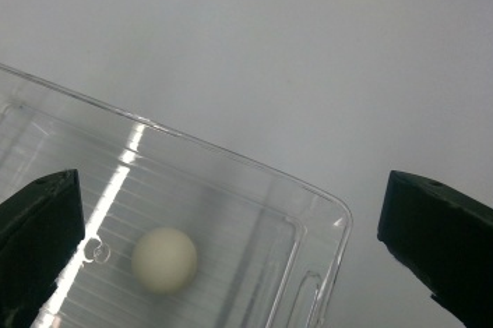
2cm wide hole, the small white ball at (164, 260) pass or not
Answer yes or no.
no
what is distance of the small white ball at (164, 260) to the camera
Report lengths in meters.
0.191
